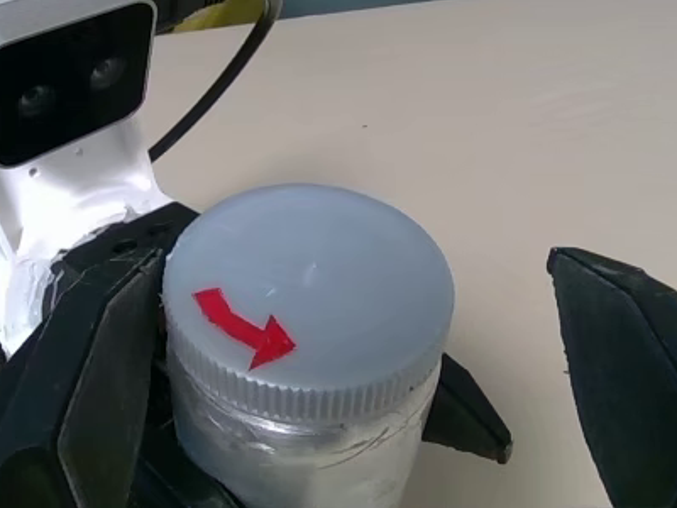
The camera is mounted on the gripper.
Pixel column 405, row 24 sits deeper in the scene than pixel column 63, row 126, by 0.45 meters.
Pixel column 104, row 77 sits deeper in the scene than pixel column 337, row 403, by 0.05 meters.
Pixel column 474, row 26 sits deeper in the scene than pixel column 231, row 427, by 0.48 meters.
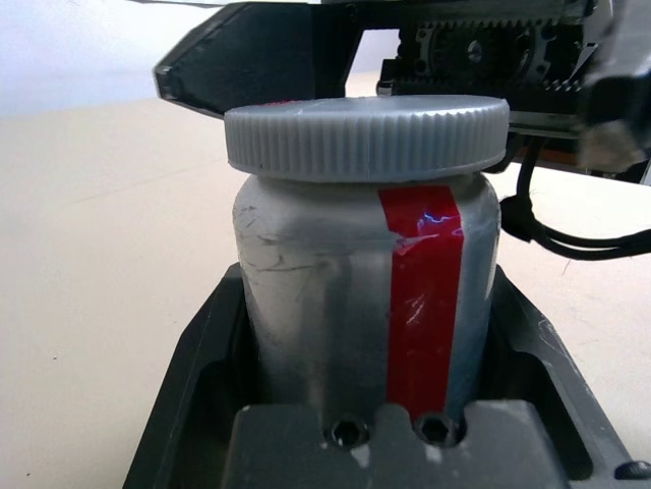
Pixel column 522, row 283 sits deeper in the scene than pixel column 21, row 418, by 0.15 meters.
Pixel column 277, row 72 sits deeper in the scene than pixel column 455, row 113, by 0.06 meters.
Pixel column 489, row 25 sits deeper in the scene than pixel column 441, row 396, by 0.04 meters.
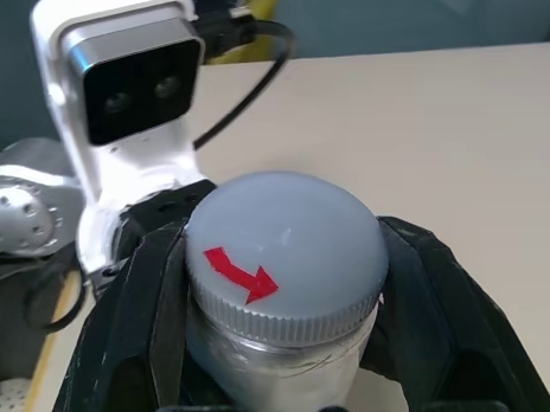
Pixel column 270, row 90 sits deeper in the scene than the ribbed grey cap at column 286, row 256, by 0.46 meters.
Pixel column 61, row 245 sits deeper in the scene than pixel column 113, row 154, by 0.06 meters.
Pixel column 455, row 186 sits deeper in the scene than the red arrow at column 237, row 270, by 0.30 meters.
